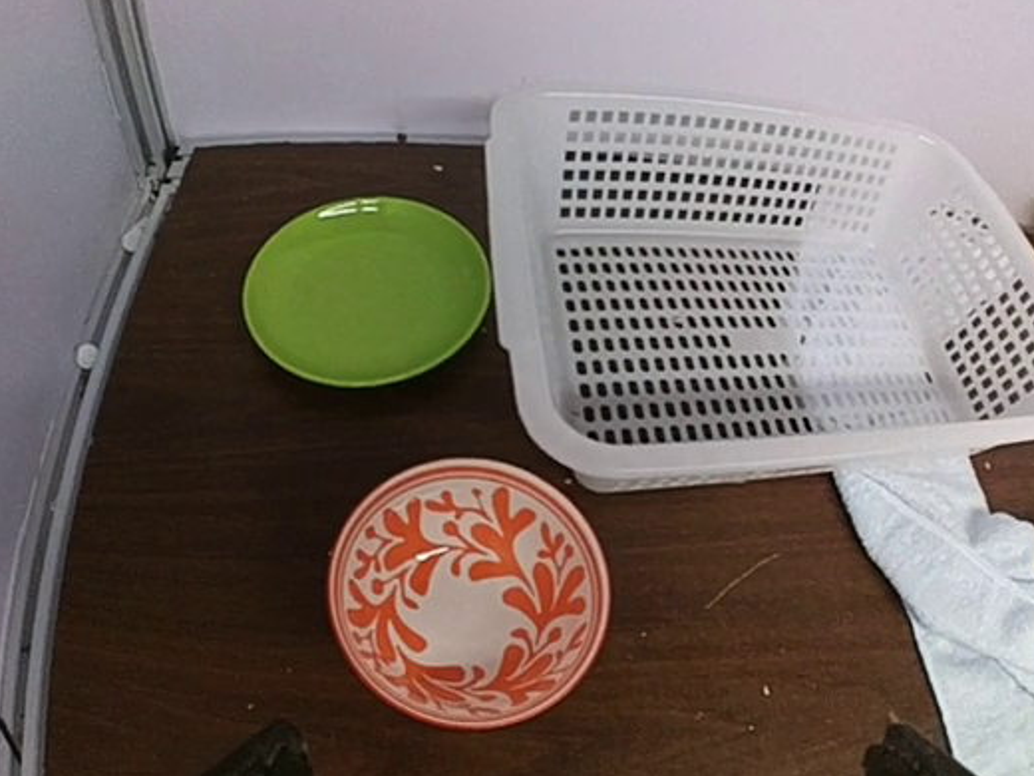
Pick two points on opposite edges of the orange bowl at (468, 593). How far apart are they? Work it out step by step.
Physical span ≈ 11.4 cm
Edges: (327, 594), (609, 594)
Span in the image = 609 − 327 = 282 px
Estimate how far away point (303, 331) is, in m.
0.37
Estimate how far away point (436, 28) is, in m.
0.43
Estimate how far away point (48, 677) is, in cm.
24.4
